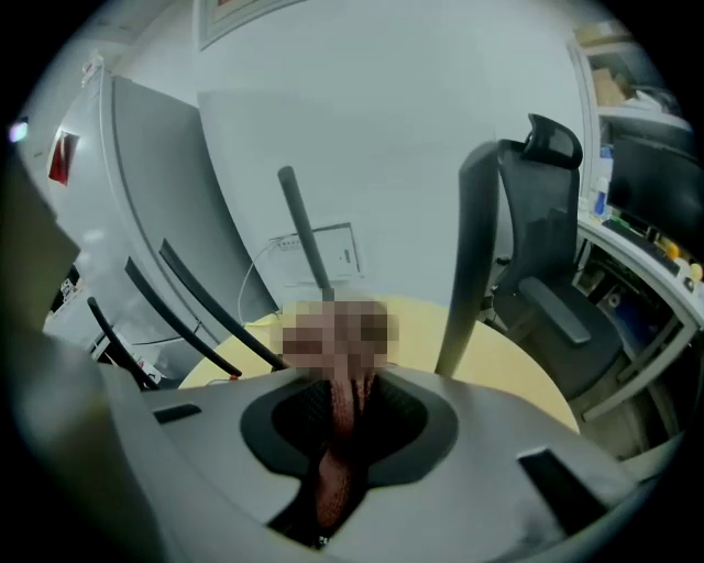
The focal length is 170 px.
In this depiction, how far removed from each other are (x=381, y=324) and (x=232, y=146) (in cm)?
63.7

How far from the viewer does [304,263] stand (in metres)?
0.572

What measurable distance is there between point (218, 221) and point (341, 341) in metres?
0.818

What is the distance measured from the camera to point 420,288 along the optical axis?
2.100ft

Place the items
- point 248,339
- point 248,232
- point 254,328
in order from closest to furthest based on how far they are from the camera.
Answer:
point 248,339, point 254,328, point 248,232

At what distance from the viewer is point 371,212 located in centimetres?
48.5

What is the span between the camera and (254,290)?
0.799 metres

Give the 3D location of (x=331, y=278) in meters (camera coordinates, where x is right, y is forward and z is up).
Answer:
(-0.077, 0.592, -0.002)

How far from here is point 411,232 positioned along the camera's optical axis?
515 millimetres

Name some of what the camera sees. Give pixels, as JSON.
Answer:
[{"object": "cloth", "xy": [339, 463]}]

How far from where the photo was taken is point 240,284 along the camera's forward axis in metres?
0.684

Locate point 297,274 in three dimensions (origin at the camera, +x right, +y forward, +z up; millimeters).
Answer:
(-209, 604, 14)

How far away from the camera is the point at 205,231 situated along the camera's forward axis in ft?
1.618

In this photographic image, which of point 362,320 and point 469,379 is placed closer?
point 362,320

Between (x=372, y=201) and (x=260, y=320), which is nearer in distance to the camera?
(x=260, y=320)

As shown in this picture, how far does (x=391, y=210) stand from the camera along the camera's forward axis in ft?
1.569

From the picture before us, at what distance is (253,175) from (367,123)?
1.196 feet

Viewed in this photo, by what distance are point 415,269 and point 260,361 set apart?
55.0cm
